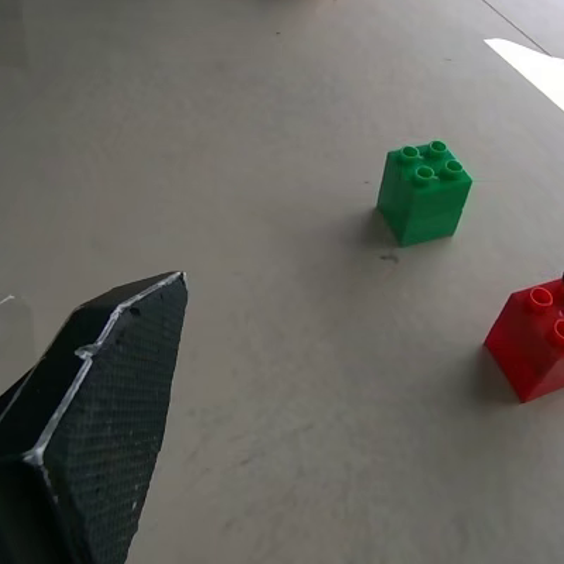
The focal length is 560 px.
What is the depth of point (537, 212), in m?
0.296
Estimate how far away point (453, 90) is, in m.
0.369
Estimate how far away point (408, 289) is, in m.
0.254
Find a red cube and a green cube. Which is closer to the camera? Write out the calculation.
Red cube: pixel (532, 339), depth ≈ 20.7 cm
Green cube: pixel (422, 191), depth ≈ 25.1 cm
Compare the depths: 20.7 < 25.1
Closer: red cube
